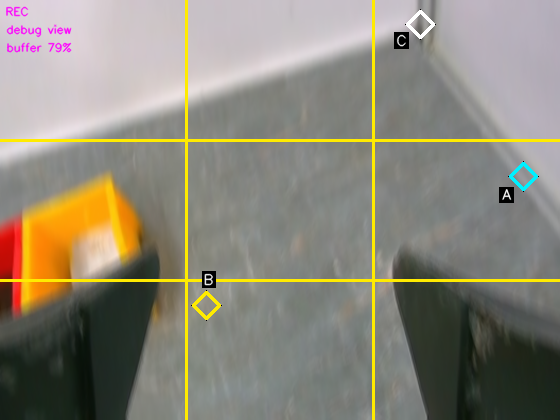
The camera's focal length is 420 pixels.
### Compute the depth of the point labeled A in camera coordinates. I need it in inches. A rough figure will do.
Around 19 inches.

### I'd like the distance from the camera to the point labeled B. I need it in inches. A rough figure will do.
Around 19 inches.

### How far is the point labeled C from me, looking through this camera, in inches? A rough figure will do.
Around 27 inches.

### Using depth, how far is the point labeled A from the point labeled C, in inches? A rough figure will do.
Around 14 inches.

